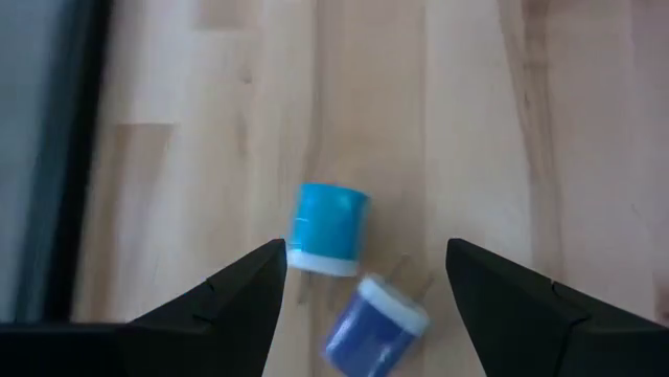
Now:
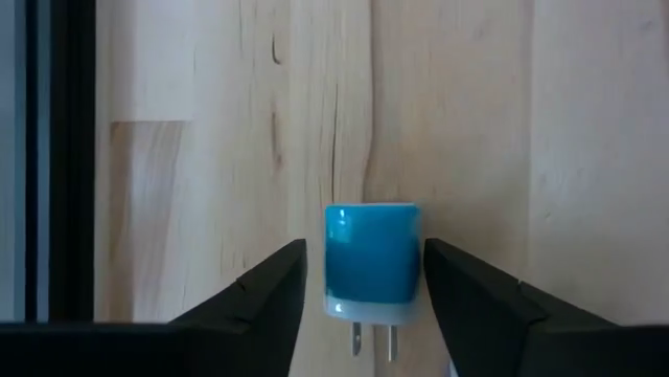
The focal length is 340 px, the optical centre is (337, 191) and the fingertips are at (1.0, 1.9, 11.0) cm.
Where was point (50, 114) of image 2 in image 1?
[70, 113]
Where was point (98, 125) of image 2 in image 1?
[104, 126]
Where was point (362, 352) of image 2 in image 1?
[304, 300]
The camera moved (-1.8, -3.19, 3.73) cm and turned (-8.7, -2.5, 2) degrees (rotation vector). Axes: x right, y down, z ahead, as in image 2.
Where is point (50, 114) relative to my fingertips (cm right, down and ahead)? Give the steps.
Same point in image 1: (70, 113)
Lens distortion: small
Corrected for the turn = (70, 113) rotated by (8.7, 2.5, -2) degrees = (79, 69)
Disparity in y = 69 − 114 = -45 px
Pixels from centre = 69 − 191 = -122 px
Depth = (focal length × move down − pixels from centre × move ahead) / disparity = (340 × (-3.19) − (-122) × 3.73) / (-45) = (-1084.6 − (-455.06)) / (-45) = -629.54 / (-45) = 14.0 cm
Right of the camera ≈ -12.0 cm
Down from the camera ≈ -3.2 cm
From the fingertips = (right, down, depth) − fingertips = (-12.0, -3.2, 14.0) − (1.0, 1.9, 11.0) = (-13.0, -5.1, 3.0) cm
Between the fingers? no
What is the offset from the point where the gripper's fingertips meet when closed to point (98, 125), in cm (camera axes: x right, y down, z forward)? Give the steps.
Same point in image 1: (104, 126)
Lens distortion: small
Corrected for the turn = (104, 126) rotated by (8.7, 2.5, -2) degrees = (114, 81)
Disparity in y = 81 − 125 = -44 px
Pixels from centre = 81 − 191 = -110 px
Depth = (focal length × move down − pixels from centre × move ahead) / disparity = (340 × (-3.19) − (-110) × 3.73) / (-44) = (-1084.6 − (-410.3)) / (-44) = -674.3 / (-44) = 15.3 cm
Right of the camera = (x − centre x) × depth / focal length = (98 − 337) × 15.3 / 340 = -10.8 cm
Down from the camera = (y − centre y) × depth / focal length = (125 − 191) × 15.3 / 340 = -3.0 cm
From the fingertips = (right, down, depth) − fingertips = (-10.8, -3.0, 15.3) − (1.0, 1.9, 11.0) = (-11.8, -4.9, 4.3) cm
Between the fingers? no
